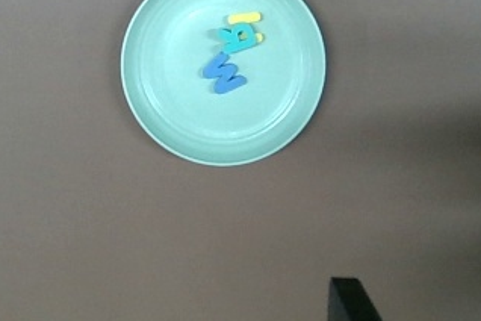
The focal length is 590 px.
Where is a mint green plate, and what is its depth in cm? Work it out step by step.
Location: (159, 109)
Opposite edges: (120, 65), (325, 65)
Span in the image = 325 - 120 = 205 px
Physical span ≈ 20.1 cm
Distance from the camera = focal length * physical span / span in the image = 590 * 20.1 / 205 = 57.8 cm
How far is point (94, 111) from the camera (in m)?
0.615
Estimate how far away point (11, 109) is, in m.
0.620
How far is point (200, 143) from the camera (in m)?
0.600
